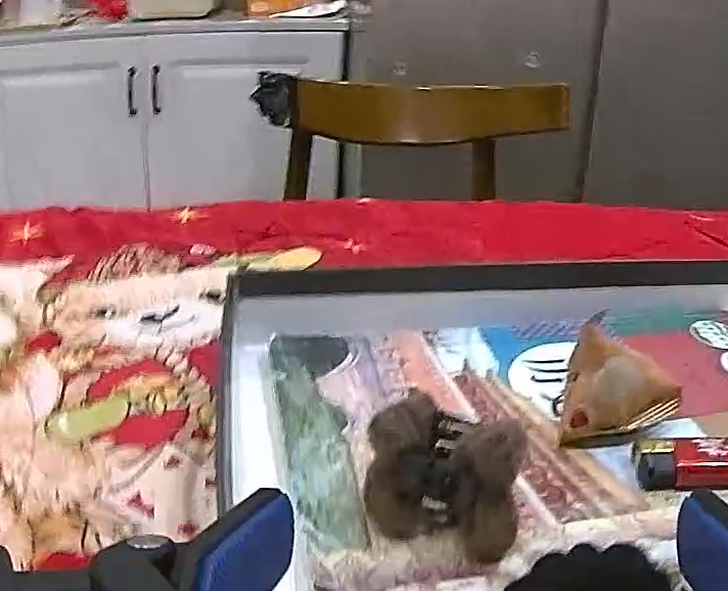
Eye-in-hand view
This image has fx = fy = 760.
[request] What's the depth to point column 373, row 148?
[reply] Close to 147.1 cm.
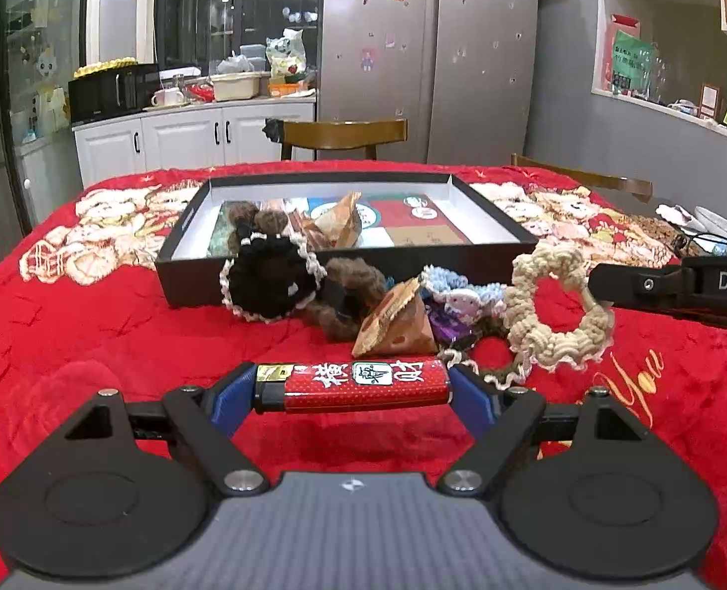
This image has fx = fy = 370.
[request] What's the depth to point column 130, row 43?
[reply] Close to 153.2 cm.
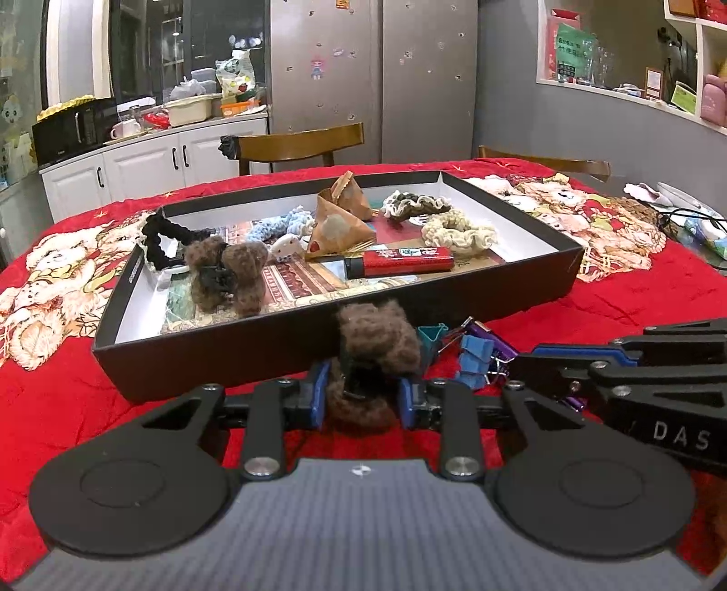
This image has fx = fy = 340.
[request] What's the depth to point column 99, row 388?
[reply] Close to 15.4 cm.
